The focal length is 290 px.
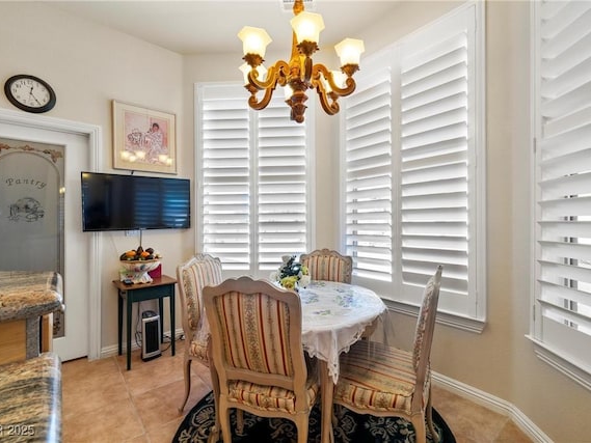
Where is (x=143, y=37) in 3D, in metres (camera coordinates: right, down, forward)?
(-1.53, -1.86, 2.99)

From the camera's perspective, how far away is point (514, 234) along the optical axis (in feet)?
5.82

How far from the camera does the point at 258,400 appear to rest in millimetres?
1381

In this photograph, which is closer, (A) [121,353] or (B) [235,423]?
(B) [235,423]

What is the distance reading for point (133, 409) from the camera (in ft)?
6.73

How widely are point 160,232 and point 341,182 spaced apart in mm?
1968

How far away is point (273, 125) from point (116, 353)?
2772 millimetres

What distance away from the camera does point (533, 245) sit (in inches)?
62.8

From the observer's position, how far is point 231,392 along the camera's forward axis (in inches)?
56.7

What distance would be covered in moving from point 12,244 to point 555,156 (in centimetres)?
388

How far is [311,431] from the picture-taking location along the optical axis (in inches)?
69.0

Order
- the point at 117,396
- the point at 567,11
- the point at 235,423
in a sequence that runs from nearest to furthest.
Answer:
the point at 567,11
the point at 235,423
the point at 117,396

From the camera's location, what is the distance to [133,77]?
2.98m

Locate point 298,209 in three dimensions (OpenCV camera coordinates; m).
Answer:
(0.04, -0.13, 3.11)

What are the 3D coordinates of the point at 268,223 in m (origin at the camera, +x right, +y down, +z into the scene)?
(-0.29, 0.02, 3.14)

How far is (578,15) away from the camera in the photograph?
1.33m

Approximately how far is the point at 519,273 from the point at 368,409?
1247 mm

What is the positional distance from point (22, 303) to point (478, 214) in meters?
2.26

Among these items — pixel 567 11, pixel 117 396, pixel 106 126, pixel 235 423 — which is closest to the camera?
pixel 567 11

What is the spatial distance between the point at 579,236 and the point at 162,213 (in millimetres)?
3191

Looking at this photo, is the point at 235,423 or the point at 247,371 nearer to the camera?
the point at 247,371

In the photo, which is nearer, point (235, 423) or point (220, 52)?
point (235, 423)

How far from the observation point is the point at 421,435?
1.32 metres
